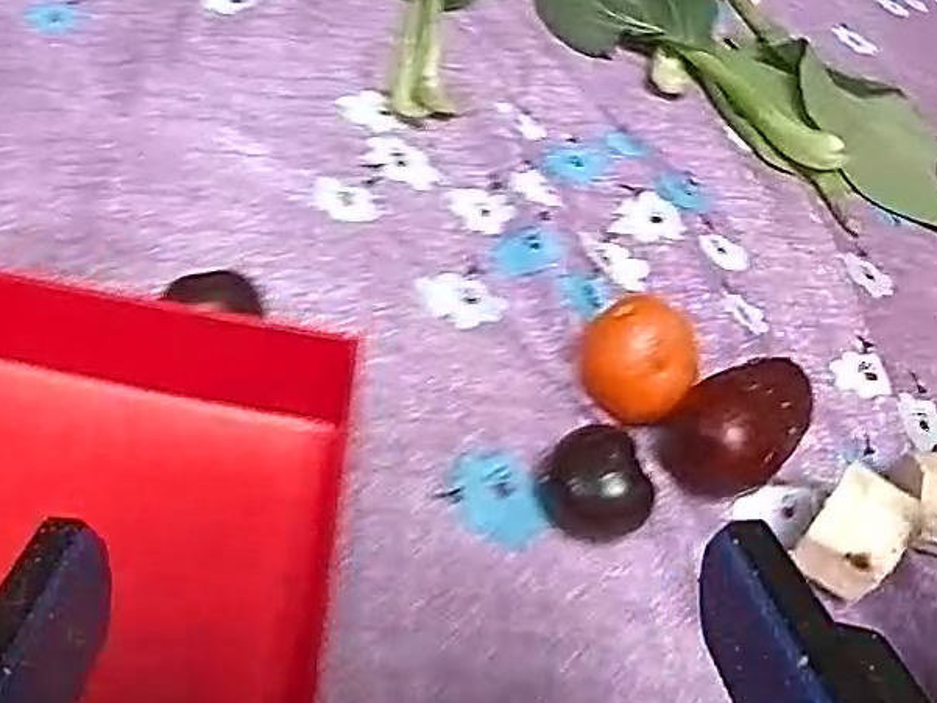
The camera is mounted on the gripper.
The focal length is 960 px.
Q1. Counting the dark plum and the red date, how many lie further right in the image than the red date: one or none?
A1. none

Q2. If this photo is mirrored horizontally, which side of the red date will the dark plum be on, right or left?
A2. right

